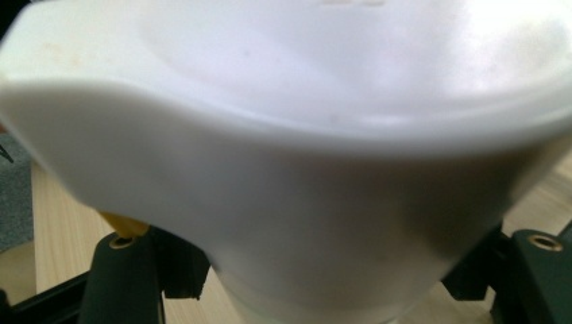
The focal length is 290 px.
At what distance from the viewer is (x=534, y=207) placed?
0.237 m

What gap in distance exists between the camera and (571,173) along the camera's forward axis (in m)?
0.254

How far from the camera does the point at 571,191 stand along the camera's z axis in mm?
244

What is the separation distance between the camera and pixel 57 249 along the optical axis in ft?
0.796

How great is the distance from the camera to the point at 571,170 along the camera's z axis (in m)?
0.256
